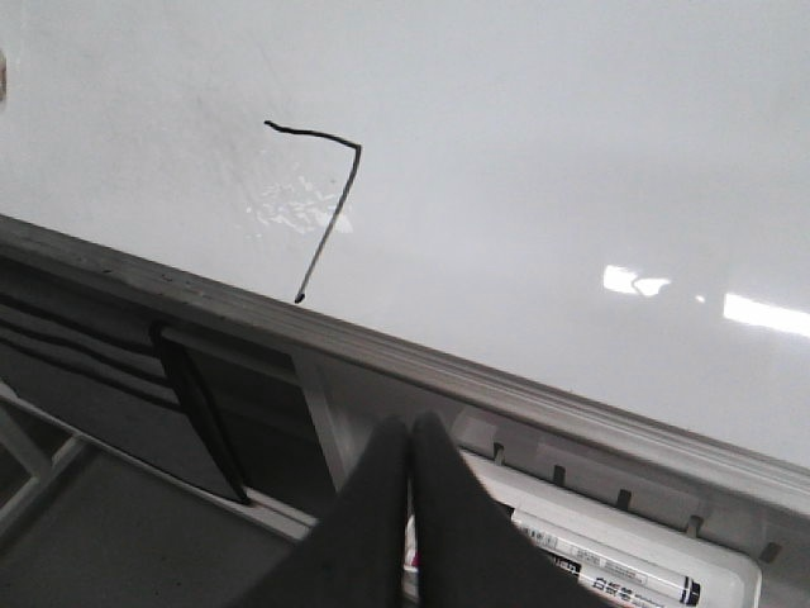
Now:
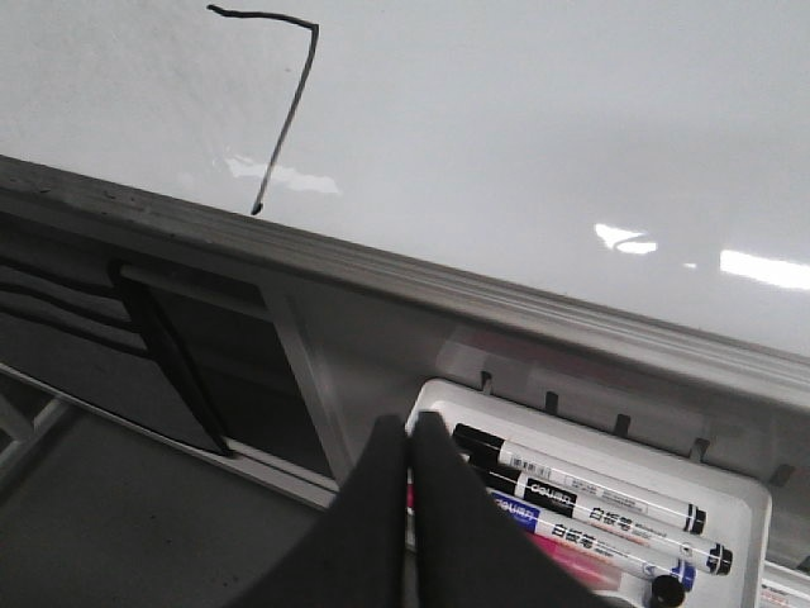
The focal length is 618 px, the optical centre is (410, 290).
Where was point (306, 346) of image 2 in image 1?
[331, 410]
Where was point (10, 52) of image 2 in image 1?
[83, 146]
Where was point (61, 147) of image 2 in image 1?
[125, 232]
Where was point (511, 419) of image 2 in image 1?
[521, 489]
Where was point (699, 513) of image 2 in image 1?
[694, 586]
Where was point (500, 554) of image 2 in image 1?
on the gripper
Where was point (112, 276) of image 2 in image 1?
[152, 337]
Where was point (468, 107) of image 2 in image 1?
[490, 223]
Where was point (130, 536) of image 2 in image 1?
[141, 576]
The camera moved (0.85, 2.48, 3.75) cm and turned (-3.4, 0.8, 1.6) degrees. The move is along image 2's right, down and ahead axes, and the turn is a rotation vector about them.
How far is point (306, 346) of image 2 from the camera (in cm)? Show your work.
Same point in image 1: (331, 410)
Lens distortion: small
Corrected for the turn = (331, 410) rotated by (3.4, -0.8, -1.6) degrees = (326, 375)
Disparity in y = 375 - 346 = 29 px
Pixels from centre = 375 - 290 = 85 px
Depth = (focal length × move down - pixels from centre × move ahead) / disparity = (618 × 2.48 - 85 × 3.75) / 29 = (1532.64 - 318.75) / 29 = 1213.89 / 29 = 41.9 cm
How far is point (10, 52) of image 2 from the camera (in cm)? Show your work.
Same point in image 1: (83, 146)
Lens distortion: small
Corrected for the turn = (83, 146) rotated by (3.4, -0.8, -1.6) degrees = (62, 115)
Disparity in y = 115 - 52 = 63 px
Pixels from centre = 115 - 290 = -175 px
Depth = (focal length × move down - pixels from centre × move ahead) / disparity = (618 × 2.48 - (-175) × 3.75) / 63 = (1532.64 - (-656.25)) / 63 = 2188.89 / 63 = 34.7 cm
